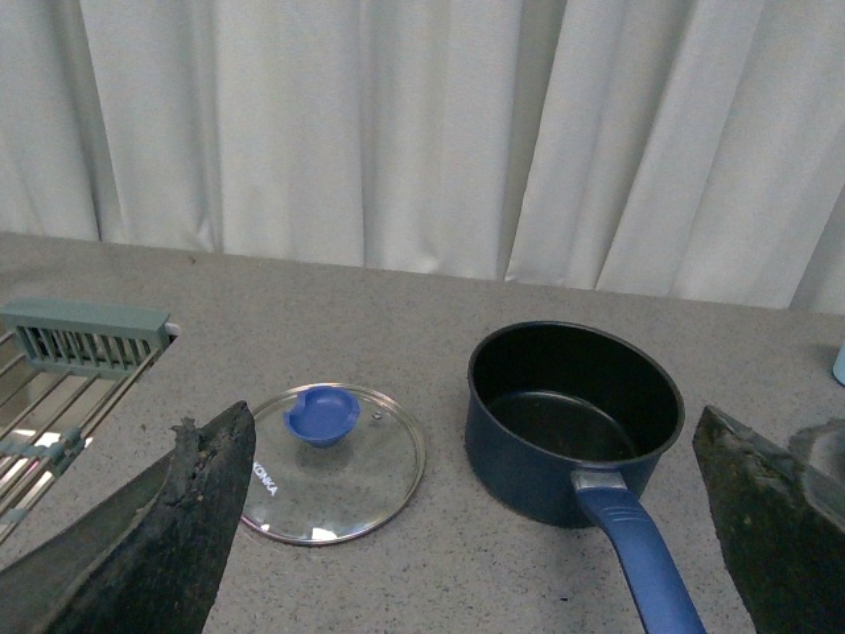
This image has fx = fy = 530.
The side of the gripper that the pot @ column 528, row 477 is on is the right.
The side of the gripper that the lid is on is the left.
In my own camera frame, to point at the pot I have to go down.
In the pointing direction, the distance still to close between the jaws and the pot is 193 millimeters.
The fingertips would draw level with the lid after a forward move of 220 millimeters.
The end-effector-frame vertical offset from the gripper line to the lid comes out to 258 millimeters down.
